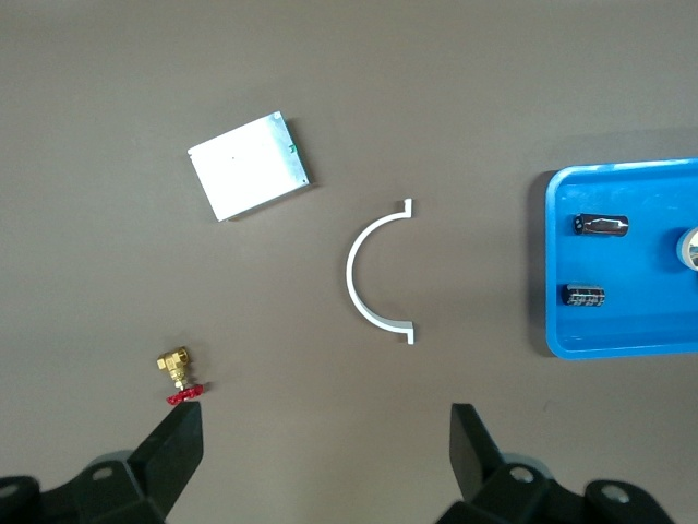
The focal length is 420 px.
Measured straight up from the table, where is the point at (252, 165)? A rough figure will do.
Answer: 0.04 meters
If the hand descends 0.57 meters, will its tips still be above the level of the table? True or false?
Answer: false
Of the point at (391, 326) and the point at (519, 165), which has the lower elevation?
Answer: the point at (519, 165)
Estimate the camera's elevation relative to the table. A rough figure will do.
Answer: 0.59 meters
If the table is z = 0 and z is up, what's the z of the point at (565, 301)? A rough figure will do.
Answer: 0.02 meters
